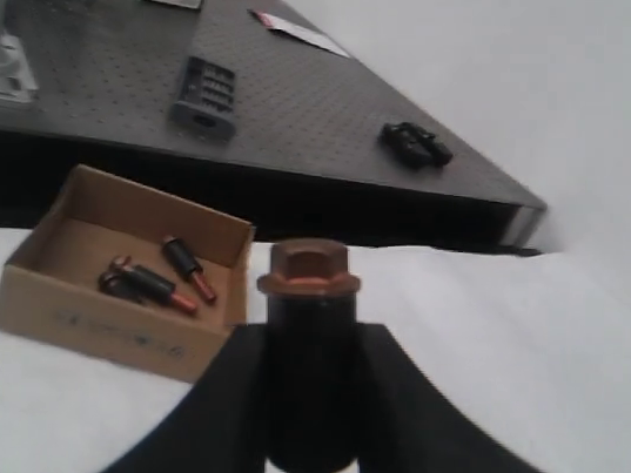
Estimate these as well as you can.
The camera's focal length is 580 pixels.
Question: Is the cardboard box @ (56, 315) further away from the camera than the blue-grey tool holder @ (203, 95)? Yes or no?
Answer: no

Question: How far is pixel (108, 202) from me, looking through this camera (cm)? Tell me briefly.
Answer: Pixel (108, 202) is at a depth of 47.0 centimetres.

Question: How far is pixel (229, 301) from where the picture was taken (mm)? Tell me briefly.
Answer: Looking through the camera, pixel (229, 301) is about 458 millimetres away.

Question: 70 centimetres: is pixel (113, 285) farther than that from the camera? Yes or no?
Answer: no

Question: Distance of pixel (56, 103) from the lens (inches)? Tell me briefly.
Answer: In this image, the depth of pixel (56, 103) is roughly 19.9 inches.

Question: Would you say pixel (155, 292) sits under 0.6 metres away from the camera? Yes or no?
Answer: yes

